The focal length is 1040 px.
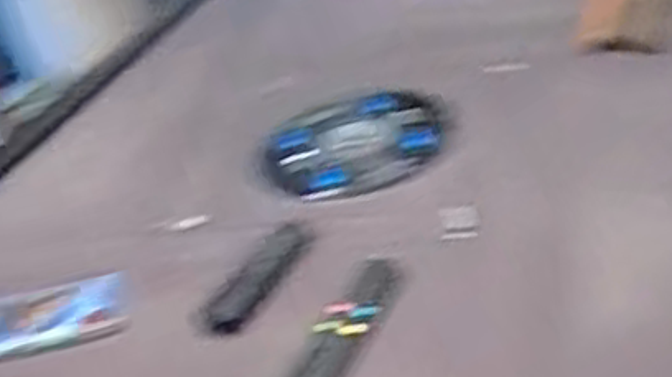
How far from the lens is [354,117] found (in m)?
1.226

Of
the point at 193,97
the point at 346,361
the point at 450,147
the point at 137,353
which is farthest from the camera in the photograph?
the point at 193,97

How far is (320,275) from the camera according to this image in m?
0.966

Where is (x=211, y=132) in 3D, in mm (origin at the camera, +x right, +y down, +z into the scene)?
(-155, -70, 1306)

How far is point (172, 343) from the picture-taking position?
0.956 m

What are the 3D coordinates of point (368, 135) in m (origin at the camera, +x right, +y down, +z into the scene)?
(0.037, -0.061, 1.208)

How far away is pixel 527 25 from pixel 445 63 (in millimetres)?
131

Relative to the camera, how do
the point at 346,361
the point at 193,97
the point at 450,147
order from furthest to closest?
the point at 193,97, the point at 450,147, the point at 346,361

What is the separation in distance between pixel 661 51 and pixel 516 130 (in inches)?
8.12

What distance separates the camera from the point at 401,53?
134.8 cm

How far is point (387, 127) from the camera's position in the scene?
3.997 feet

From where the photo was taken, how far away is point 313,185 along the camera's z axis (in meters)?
1.136

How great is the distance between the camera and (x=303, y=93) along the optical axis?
129.6 centimetres

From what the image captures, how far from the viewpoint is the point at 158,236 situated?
113.8 centimetres

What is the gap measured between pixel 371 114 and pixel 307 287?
0.342 m

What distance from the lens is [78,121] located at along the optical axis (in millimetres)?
1430

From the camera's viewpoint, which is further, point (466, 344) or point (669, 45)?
point (669, 45)

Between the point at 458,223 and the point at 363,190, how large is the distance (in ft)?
0.434

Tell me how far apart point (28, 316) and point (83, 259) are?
156 millimetres

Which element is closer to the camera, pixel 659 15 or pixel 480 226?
pixel 480 226

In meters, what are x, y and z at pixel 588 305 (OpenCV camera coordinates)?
(0.213, 0.099, 0.881)

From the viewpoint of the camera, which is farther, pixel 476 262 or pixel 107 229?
pixel 107 229

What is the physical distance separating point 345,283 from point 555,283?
0.190 metres
